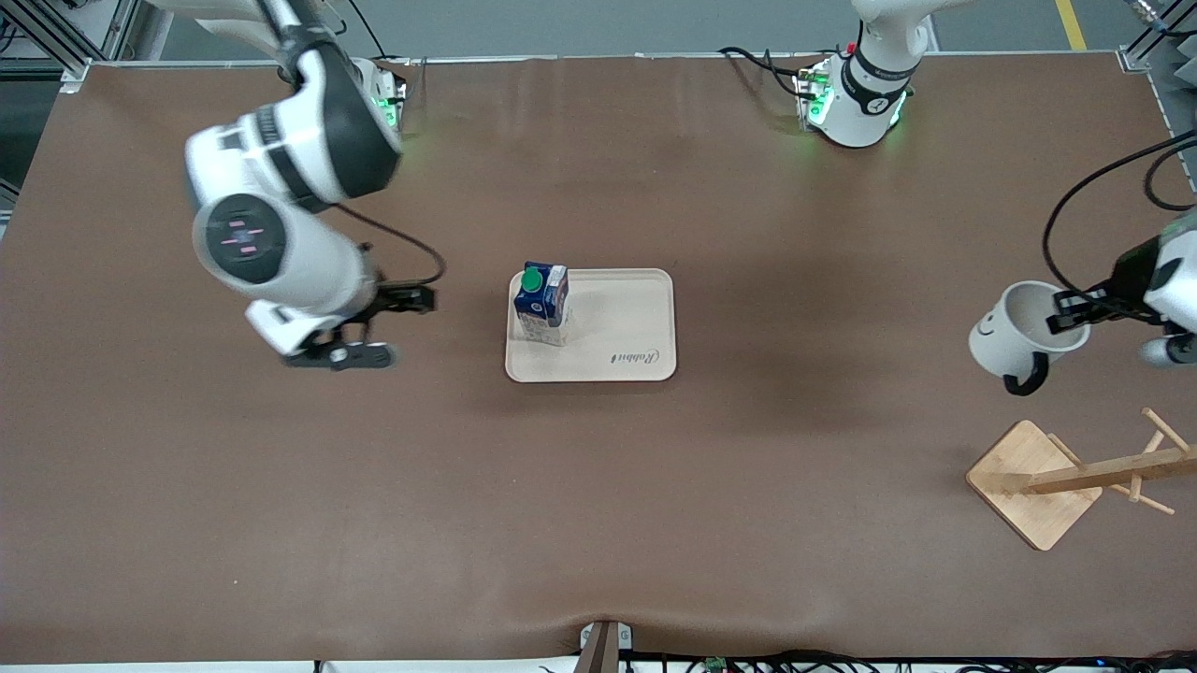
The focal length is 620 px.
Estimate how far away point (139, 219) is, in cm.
124.3
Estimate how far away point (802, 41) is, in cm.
239.2
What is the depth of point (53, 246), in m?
1.21
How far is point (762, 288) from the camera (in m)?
1.15
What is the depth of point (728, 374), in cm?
109.9
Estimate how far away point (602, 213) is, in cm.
122.1
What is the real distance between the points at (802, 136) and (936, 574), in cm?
85.9
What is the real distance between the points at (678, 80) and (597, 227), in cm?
39.2
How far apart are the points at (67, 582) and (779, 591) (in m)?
1.14
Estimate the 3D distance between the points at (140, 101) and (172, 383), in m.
0.68
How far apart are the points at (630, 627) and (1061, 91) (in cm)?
139.9
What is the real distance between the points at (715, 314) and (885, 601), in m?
0.55
